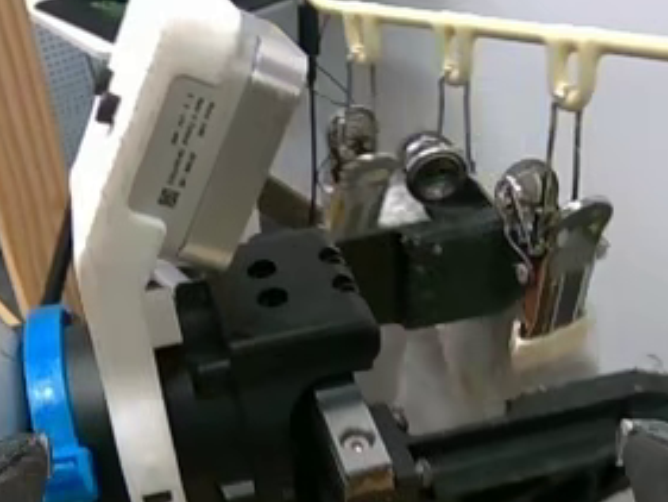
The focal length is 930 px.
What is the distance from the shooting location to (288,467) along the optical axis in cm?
17.5

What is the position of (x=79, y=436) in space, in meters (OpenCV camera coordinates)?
(-0.048, 0.035, 0.169)

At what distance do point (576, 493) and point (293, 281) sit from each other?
0.07 meters

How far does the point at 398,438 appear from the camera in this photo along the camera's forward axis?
0.17 meters

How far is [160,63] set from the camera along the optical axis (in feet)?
0.46

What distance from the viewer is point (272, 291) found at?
0.18 metres

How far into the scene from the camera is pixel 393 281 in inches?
8.53

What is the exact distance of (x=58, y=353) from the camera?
0.17 m

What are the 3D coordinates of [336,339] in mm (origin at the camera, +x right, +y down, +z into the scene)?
(0, 16, 168)

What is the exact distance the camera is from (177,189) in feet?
0.50

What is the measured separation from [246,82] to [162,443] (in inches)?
2.55

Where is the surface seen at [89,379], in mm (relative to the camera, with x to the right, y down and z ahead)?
(-47, 25, 172)

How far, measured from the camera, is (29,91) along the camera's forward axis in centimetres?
46.9

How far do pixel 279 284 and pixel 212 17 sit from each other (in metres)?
0.06

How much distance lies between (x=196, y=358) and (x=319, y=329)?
23 mm

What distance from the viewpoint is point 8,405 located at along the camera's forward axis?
0.559 feet
